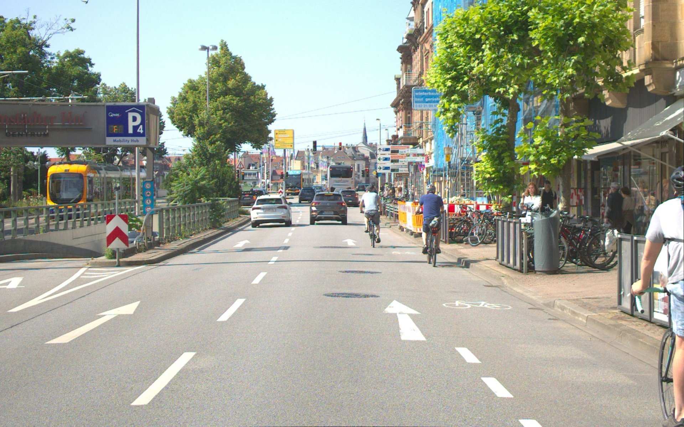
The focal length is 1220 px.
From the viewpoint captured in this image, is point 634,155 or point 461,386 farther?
point 634,155

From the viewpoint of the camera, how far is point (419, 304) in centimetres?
1752

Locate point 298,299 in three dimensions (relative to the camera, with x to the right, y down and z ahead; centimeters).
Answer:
(-59, 130, 1759)

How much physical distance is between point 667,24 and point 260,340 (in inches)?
707

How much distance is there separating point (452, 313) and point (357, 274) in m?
6.99

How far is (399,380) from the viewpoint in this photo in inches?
403

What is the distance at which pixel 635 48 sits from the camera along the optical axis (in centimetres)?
2647

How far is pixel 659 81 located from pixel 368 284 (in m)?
10.8

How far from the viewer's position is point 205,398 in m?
9.22

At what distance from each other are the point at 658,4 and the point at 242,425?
872 inches

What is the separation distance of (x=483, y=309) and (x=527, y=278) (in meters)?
4.76

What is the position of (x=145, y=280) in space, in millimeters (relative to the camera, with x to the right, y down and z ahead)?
(-3516, 1279, 22114)

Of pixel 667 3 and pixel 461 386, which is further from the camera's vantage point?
pixel 667 3

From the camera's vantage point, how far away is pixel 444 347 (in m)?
12.4

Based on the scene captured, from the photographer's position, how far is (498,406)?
8915mm

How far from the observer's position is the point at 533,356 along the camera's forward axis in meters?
11.8

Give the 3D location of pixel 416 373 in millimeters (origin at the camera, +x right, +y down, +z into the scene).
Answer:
(667, 1411, 10566)

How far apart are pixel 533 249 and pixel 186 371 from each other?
1269 centimetres

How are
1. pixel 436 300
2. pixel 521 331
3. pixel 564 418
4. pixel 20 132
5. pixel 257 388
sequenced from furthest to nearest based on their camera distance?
pixel 20 132 > pixel 436 300 > pixel 521 331 > pixel 257 388 > pixel 564 418

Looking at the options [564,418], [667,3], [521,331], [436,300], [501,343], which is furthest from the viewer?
[667,3]

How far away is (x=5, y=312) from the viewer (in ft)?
55.1

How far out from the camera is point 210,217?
46.0 metres

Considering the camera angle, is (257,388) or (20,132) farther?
(20,132)
